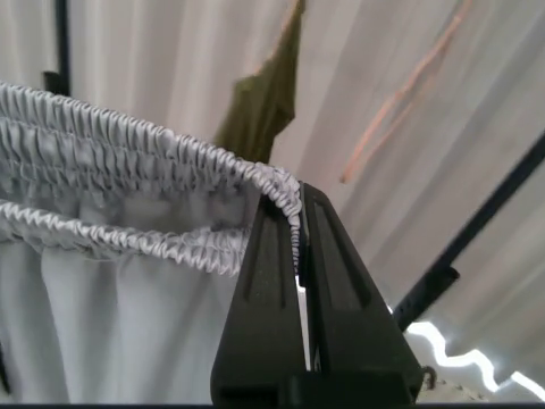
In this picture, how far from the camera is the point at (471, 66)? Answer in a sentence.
It's about 0.927 m away.
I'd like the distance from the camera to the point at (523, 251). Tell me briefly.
1.109 m from the camera.
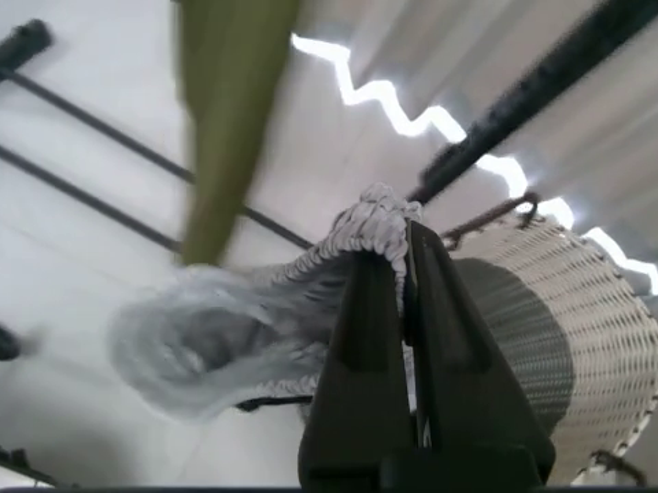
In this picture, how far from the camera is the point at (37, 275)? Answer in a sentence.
It's about 0.758 m away.
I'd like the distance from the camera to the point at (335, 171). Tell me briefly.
1.041 m from the camera.
